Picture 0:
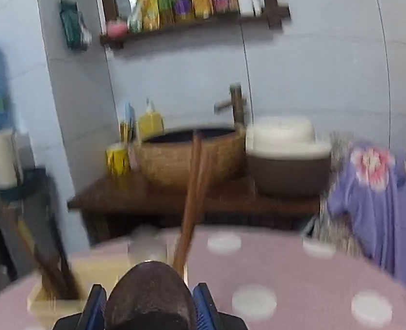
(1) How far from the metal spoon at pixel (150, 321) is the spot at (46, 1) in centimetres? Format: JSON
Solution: {"estimate_cm": 113.0}
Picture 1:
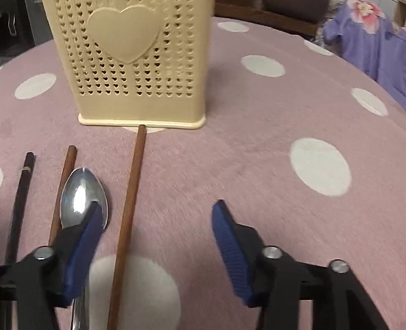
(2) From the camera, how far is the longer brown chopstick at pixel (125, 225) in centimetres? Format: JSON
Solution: {"estimate_cm": 16.1}
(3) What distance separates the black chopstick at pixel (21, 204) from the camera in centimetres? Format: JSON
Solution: {"estimate_cm": 16.0}
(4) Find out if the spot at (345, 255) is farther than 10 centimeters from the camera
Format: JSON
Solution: {"estimate": true}
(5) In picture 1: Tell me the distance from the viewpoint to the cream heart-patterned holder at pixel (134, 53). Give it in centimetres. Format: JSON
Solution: {"estimate_cm": 17.5}
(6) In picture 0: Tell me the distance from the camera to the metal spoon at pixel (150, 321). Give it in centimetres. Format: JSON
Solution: {"estimate_cm": 9.2}
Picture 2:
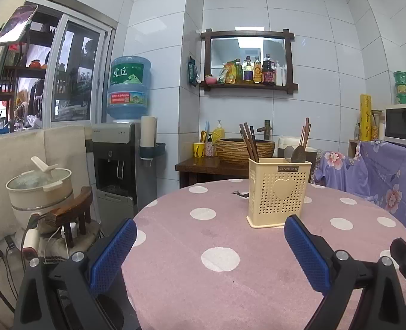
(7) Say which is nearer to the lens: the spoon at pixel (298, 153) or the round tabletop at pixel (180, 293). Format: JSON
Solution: {"estimate": "round tabletop"}
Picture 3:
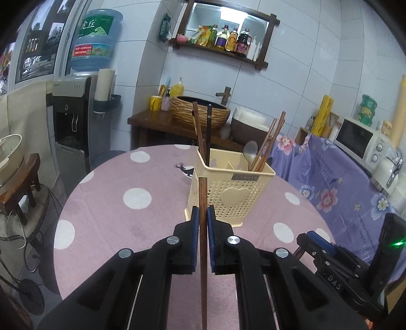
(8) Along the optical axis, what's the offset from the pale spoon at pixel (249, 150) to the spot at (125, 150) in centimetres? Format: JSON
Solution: {"estimate_cm": 69.3}
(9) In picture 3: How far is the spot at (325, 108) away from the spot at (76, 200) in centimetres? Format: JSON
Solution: {"estimate_cm": 151.0}
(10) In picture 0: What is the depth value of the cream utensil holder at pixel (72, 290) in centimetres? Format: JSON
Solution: {"estimate_cm": 26.5}
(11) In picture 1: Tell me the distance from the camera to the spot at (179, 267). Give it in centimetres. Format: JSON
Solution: {"estimate_cm": 15.0}
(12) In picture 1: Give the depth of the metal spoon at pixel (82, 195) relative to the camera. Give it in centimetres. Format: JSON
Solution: {"estimate_cm": 15.4}
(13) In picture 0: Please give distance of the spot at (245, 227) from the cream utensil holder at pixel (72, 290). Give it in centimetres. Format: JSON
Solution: {"estimate_cm": 65.2}
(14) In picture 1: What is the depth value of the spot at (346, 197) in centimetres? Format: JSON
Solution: {"estimate_cm": 19.7}
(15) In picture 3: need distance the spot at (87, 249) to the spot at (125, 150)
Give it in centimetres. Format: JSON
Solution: {"estimate_cm": 90.9}
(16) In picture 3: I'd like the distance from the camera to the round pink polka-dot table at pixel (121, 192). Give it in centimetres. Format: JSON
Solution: {"estimate_cm": 33.7}
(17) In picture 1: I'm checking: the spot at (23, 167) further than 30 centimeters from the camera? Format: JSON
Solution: {"estimate": false}
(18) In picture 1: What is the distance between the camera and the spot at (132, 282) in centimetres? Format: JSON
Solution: {"estimate_cm": 13.9}
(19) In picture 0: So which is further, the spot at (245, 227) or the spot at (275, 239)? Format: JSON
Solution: {"estimate": "spot at (245, 227)"}
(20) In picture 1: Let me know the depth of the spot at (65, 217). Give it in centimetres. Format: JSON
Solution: {"estimate_cm": 15.2}
